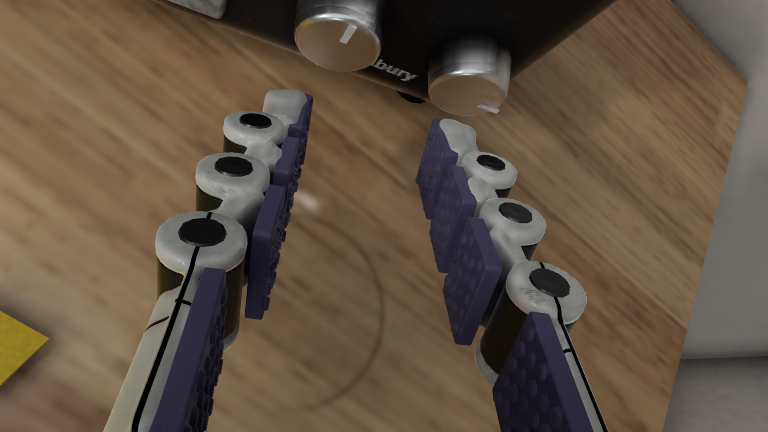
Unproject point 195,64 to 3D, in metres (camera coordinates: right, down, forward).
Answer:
(-0.070, -0.056, 0.199)

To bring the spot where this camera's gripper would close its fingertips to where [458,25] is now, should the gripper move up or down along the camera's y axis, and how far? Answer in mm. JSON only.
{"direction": "up", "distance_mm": 47}

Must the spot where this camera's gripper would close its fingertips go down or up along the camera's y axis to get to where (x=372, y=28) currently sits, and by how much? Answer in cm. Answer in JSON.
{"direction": "up", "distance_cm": 4.1}

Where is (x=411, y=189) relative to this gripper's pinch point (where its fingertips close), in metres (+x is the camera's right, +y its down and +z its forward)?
(0.016, 0.002, 0.078)

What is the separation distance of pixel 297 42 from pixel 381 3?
0.090ft

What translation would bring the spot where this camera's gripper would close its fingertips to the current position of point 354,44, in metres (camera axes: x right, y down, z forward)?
(-0.004, -0.038, 0.009)

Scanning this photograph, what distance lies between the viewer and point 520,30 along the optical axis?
0.169 meters

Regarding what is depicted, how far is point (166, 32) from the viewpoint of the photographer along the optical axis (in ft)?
0.648

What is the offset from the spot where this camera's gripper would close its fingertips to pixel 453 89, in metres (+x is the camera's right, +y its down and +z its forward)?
(0.027, -0.028, 0.026)

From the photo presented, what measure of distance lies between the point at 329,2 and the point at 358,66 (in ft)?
0.077

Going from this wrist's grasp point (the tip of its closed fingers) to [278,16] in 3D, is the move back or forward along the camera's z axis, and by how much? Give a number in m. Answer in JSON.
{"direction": "forward", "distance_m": 0.025}

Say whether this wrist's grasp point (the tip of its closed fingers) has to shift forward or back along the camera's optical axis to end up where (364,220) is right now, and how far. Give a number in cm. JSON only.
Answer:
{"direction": "forward", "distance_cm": 6.4}

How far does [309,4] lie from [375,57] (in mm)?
25

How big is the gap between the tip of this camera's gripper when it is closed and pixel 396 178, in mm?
77

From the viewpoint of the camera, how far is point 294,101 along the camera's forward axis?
147mm

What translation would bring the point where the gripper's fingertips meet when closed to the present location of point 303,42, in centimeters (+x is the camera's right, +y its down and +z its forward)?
(-2.0, -3.9, 1.1)

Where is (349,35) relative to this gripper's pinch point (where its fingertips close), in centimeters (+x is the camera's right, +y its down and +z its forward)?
(-0.5, -3.8, 0.4)

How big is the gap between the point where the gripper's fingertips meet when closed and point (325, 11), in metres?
0.046

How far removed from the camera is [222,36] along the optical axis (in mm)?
207

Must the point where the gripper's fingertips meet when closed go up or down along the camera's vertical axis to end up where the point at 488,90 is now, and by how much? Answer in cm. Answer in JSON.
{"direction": "up", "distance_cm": 2.8}
